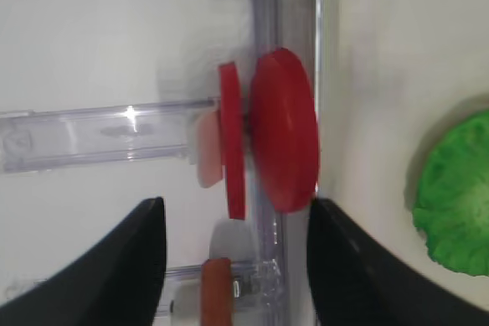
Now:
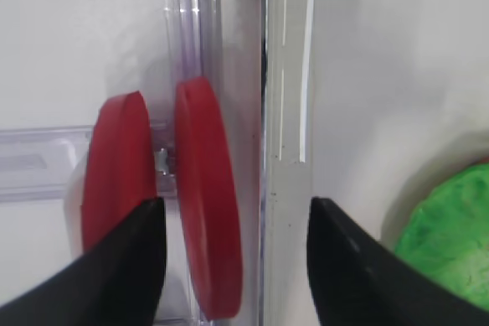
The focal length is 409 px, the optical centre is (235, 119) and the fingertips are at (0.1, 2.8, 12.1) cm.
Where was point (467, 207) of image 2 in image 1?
[471, 147]
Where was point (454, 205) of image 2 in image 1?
[460, 146]
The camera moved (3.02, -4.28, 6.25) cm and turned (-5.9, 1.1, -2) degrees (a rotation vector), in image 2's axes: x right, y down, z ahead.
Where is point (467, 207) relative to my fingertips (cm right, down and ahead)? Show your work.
In image 1: (471, 147)
Lens distortion: small
Corrected for the turn = (471, 147) rotated by (5.9, -1.1, 2) degrees = (460, 113)
Parallax in y = 113 − 207 = -94 px
Pixels from centre = 113 − 119 = -6 px
Depth = (focal length × move down − pixels from centre × move ahead) ÷ parallax = (409 × (-4.28) − (-6) × 6.25) ÷ (-94) = (-1750.52 − (-37.5)) ÷ (-94) = -1713.02 ÷ (-94) = 18.2 cm
Right of the camera = (x − centre x) × depth ÷ focal length = (467 − 235) × 18.2 ÷ 409 = 10.3 cm
Down from the camera = (y − centre y) × depth ÷ focal length = (207 − 119) × 18.2 ÷ 409 = 3.9 cm
From the fingertips = (right, down, depth) − fingertips = (10.3, 3.9, 18.2) − (0.1, 2.8, 12.1) = (10.2, 1.1, 6.1) cm
Between the fingers? no
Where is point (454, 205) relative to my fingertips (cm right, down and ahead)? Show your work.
In image 1: (460, 146)
Lens distortion: small
Corrected for the turn = (460, 146) rotated by (5.9, -1.1, 2) degrees = (449, 111)
Parallax in y = 111 − 205 = -94 px
Pixels from centre = 111 − 119 = -8 px
Depth = (focal length × move down − pixels from centre × move ahead) ÷ parallax = (409 × (-4.28) − (-8) × 6.25) ÷ (-94) = (-1750.52 − (-50)) ÷ (-94) = -1700.52 ÷ (-94) = 18.1 cm
Right of the camera = (x − centre x) × depth ÷ focal length = (454 − 235) × 18.1 ÷ 409 = 9.7 cm
Down from the camera = (y − centre y) × depth ÷ focal length = (205 − 119) × 18.1 ÷ 409 = 3.8 cm
From the fingertips = (right, down, depth) − fingertips = (9.7, 3.8, 18.1) − (0.1, 2.8, 12.1) = (9.6, 1.0, 6.0) cm
Between the fingers? no
